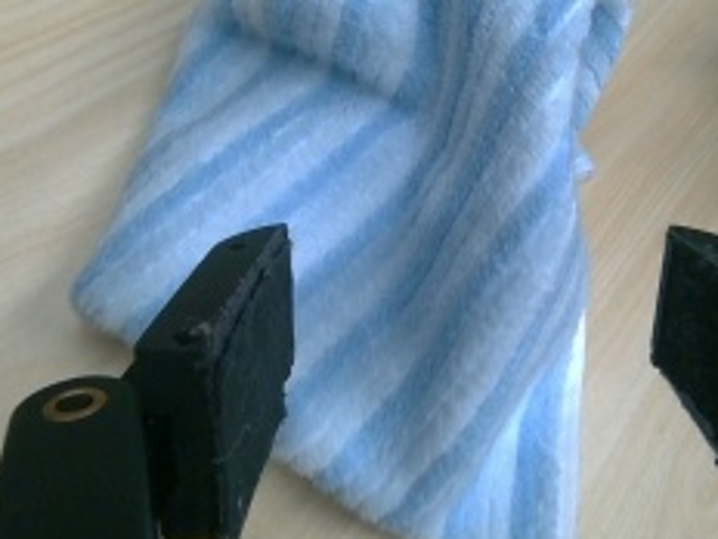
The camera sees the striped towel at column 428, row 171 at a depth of 0.168 m.
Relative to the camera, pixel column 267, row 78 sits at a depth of 0.185 m.
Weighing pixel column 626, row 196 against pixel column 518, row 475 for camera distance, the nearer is pixel column 518, row 475.
